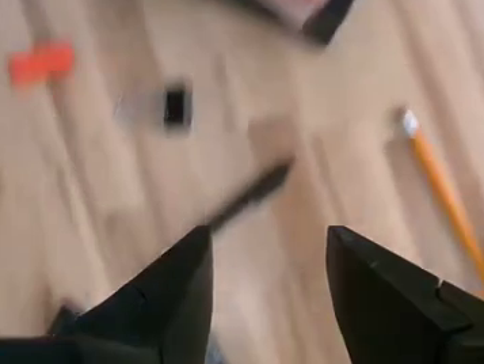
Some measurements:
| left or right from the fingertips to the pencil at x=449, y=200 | right |
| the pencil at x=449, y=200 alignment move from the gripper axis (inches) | right 6 and down 3 |
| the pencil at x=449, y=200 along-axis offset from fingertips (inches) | 8 |
